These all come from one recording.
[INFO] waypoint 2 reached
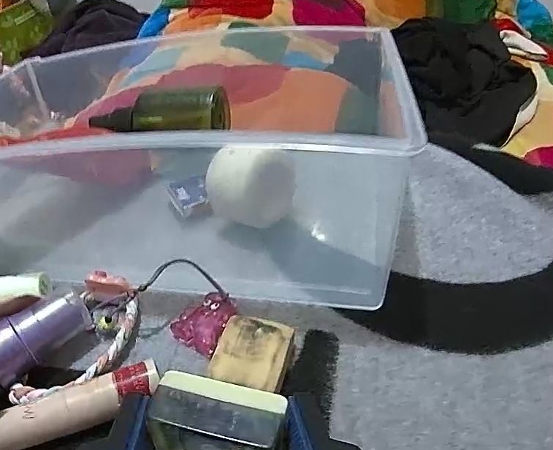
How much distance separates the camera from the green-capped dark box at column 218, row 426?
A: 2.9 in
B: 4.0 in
B
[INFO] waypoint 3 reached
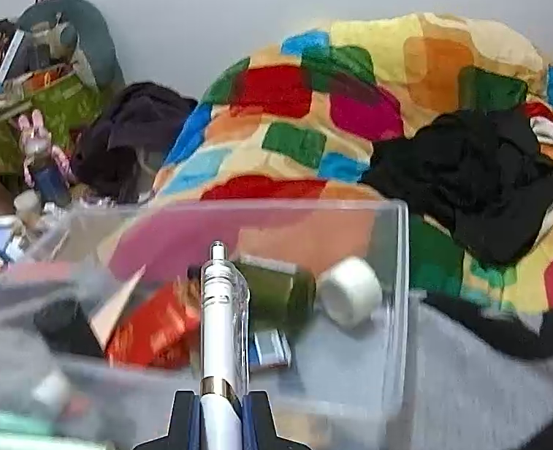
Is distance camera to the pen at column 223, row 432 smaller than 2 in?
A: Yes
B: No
B
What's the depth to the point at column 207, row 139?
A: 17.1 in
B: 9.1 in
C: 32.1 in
C
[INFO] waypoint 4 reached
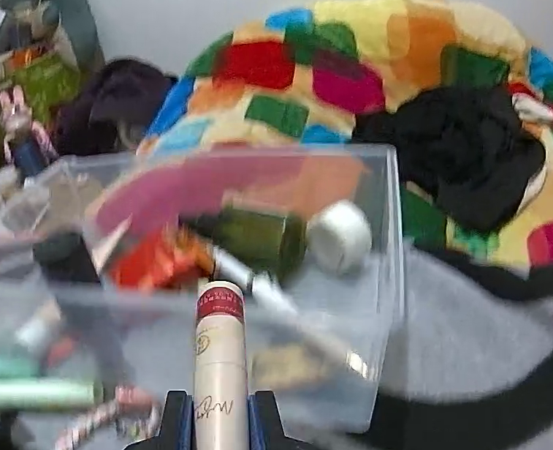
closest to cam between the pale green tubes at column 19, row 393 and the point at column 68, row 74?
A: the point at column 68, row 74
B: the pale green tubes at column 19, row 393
B
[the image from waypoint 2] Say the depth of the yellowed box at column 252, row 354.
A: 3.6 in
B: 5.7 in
B
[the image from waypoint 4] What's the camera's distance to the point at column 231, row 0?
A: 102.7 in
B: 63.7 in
B
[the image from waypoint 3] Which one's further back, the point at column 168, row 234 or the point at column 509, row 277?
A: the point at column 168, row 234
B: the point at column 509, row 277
B
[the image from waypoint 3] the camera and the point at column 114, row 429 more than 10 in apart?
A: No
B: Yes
A
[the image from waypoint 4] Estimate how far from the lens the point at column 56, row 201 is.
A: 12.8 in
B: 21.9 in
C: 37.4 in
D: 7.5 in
A
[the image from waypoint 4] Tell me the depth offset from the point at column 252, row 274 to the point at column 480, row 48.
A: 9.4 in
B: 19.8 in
B
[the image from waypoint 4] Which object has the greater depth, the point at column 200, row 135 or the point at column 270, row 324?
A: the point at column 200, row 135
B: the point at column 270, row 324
A
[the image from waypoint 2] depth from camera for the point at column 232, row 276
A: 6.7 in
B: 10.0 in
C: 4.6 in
A
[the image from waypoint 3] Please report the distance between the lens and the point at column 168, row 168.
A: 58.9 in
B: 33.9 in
B
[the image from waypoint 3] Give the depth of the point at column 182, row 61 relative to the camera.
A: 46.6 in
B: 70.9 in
B
